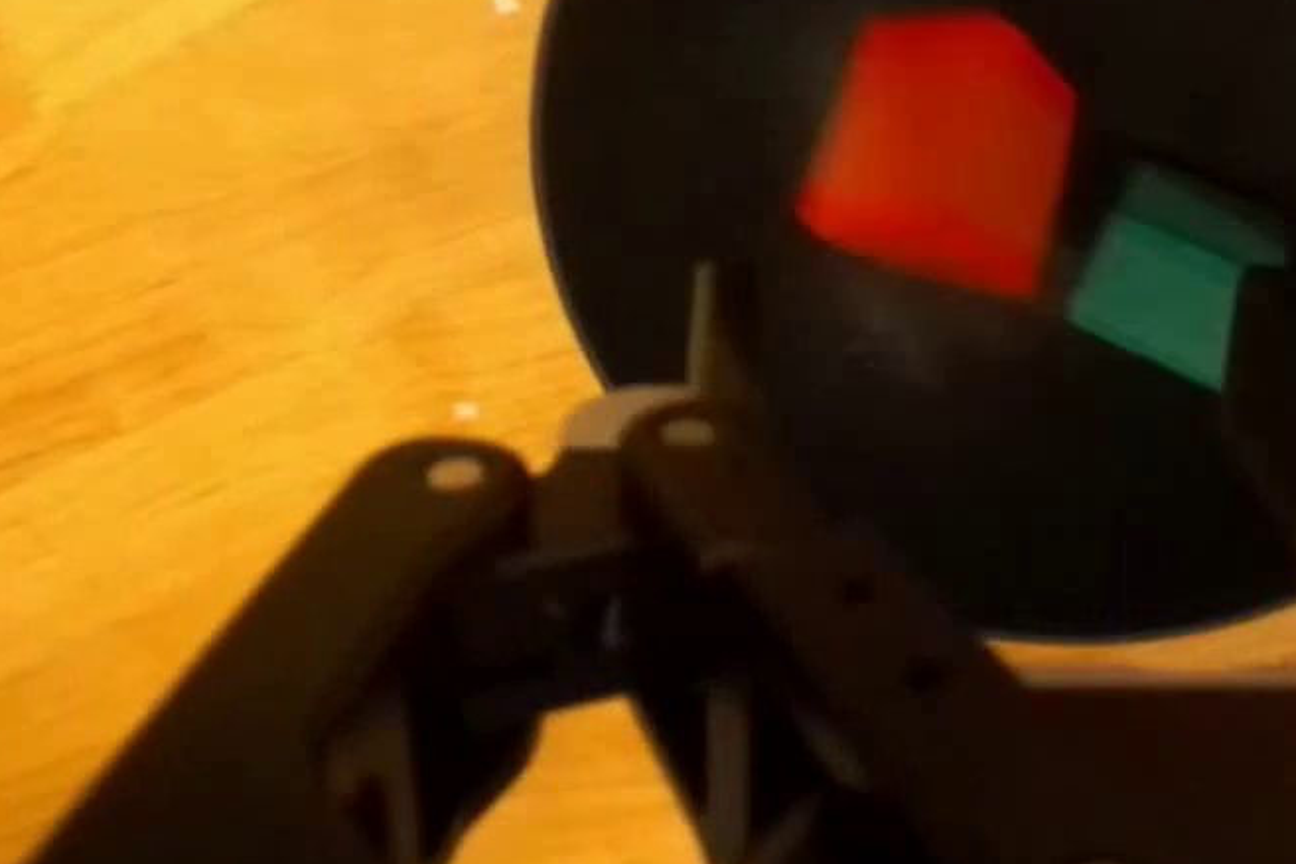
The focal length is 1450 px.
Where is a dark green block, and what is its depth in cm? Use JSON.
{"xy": [1164, 298], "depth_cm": 25.7}
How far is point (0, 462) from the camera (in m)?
0.372
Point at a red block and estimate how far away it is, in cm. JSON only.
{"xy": [947, 154], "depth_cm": 24.4}
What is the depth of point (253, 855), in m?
0.079
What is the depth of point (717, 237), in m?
0.280
